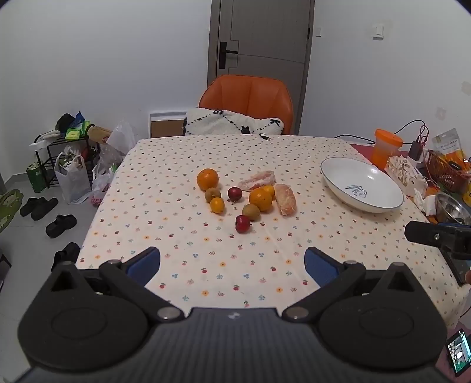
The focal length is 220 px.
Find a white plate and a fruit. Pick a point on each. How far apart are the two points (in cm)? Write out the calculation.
White plate: pixel (357, 182), depth ≈ 46.1 cm
Fruit: pixel (206, 178), depth ≈ 38.6 cm
Gap across the image ≈ 34.0 cm
Depth gap = 46.1 − 38.6 = 7.5 cm
Distance = √(gap across the image² + depth gap²) = √(34.0² + 7.5²) = 34.8 cm
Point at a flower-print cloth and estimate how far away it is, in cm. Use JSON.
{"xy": [154, 202], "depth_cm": 36.5}
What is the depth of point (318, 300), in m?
0.065
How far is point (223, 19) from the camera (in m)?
1.288
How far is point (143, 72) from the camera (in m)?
1.433
